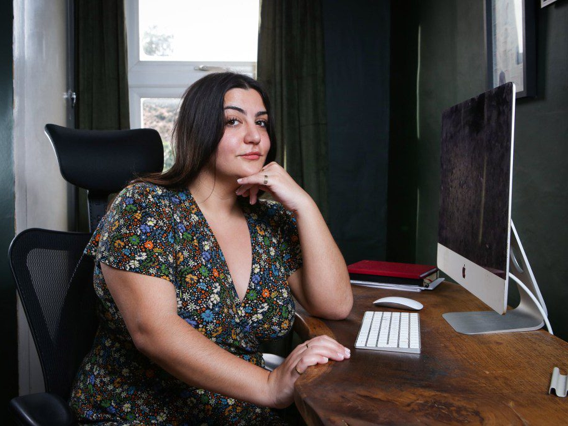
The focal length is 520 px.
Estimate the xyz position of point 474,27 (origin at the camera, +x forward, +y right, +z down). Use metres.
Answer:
(1.92, 0.70, -0.68)

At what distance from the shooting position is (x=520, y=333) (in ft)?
3.75

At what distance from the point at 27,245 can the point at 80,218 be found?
1.42 meters

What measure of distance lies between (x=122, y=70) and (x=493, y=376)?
2242 mm

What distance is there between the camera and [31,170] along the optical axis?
2011mm

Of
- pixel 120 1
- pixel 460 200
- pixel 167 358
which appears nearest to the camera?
pixel 167 358

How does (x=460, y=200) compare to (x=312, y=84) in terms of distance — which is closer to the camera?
(x=460, y=200)

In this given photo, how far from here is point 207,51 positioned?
2.87 meters

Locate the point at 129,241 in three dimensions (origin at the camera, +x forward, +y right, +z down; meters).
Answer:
(1.05, -0.31, 0.06)

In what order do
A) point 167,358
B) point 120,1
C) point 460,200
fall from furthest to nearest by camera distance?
point 120,1, point 460,200, point 167,358

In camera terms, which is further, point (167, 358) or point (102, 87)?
point (102, 87)

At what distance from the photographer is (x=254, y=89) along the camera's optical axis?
1369 millimetres

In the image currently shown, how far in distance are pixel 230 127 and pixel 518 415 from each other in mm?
880

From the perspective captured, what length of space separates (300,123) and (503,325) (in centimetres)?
171

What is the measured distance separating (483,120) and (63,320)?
1.06m

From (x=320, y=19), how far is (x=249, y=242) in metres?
1.70

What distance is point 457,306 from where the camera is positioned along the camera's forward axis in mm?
1425

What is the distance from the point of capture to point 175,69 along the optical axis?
9.26 ft

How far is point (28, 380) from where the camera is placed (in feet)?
6.48

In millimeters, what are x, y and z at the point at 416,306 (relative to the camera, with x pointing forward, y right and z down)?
(1354, 341, 241)

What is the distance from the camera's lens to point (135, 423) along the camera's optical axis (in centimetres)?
114

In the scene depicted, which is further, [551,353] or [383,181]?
[383,181]

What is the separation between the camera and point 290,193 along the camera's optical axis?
1.33 meters
